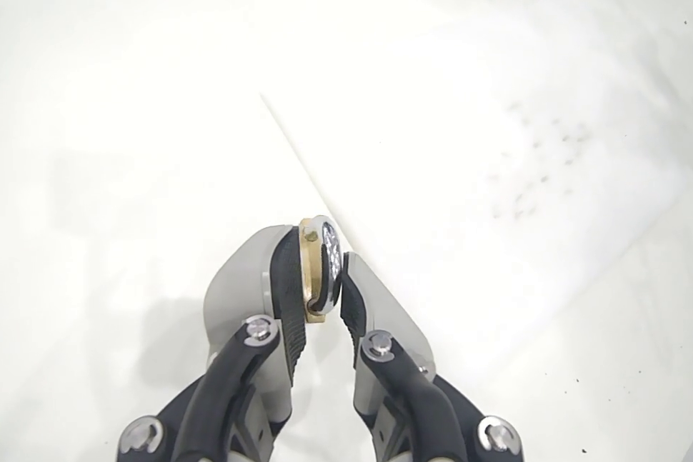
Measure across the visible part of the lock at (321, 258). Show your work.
Real size ≈ 3.7 cm
Opposite edges: (318, 215), (325, 316)
Apparent size = √((325 − 318)² + (316 − 215)²) = 101 px
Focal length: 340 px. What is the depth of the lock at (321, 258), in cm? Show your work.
Depth = focal length × real size ÷ apparent size = 340 × 3.7 ÷ 101 = 12.5 cm
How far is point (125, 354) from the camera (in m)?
0.149
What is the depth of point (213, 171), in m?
0.172
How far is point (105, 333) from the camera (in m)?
0.148
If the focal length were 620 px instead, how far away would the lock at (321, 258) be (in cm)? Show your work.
Depth = focal length × real size ÷ apparent size = 620 × 3.7 ÷ 101 = 22.7 cm
